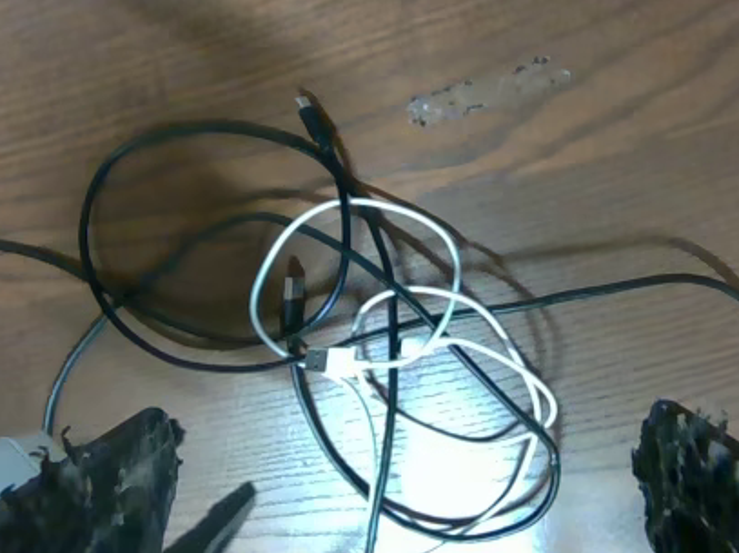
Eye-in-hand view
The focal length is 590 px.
1. Work out which of the surface at (687,278) and the surface at (173,216) is closer to the camera.
surface at (687,278)
2. Work out which of the surface at (516,526) and the surface at (607,4) is closer to the camera.
surface at (607,4)
3. Report the depth value at the surface at (487,182). Use cm. Roughly is fine. Just the number.
30
4. What is the depth value of the surface at (394,229)? Use cm. Roughly is fine. Just the number.
31
